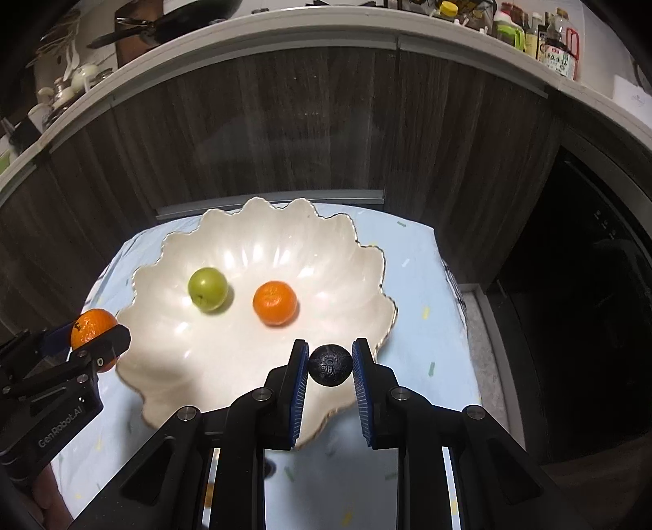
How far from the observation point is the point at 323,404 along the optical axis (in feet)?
0.594

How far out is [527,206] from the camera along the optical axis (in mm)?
483

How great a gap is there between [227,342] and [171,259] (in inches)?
5.13

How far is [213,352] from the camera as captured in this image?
0.800ft

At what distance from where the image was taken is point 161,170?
445 millimetres

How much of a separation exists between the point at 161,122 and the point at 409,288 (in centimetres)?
55.8

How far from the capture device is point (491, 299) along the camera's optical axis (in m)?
0.708

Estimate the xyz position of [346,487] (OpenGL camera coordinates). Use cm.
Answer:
(1.5, -17.8, -16.3)

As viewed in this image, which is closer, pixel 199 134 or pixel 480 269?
pixel 199 134

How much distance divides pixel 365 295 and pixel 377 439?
182 millimetres

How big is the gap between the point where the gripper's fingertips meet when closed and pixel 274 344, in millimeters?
137

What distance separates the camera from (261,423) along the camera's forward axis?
0.064m

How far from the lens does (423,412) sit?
63 mm

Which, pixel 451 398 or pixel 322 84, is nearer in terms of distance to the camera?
pixel 451 398

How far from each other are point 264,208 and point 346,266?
0.434ft

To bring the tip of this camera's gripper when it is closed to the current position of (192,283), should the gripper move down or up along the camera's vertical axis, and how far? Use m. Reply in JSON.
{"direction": "up", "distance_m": 0.034}

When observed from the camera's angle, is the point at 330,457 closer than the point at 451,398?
Yes

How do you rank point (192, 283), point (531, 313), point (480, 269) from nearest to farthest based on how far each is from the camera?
point (192, 283) < point (531, 313) < point (480, 269)

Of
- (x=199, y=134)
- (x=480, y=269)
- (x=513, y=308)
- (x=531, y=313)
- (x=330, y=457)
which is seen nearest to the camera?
(x=330, y=457)

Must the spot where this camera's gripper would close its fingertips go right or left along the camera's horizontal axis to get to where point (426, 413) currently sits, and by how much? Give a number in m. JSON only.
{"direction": "right", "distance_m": 0.027}

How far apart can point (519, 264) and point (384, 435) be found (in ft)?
2.342

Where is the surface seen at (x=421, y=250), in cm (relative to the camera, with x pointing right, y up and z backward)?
(12.2, 4.1, -31.8)

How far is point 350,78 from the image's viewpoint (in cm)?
32.8

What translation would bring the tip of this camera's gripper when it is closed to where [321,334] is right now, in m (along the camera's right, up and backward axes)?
(-0.009, -0.018, -0.126)

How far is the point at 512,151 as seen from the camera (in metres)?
0.397

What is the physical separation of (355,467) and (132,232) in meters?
0.799

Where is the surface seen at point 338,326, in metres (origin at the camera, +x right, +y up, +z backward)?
(0.010, -0.046, -0.254)
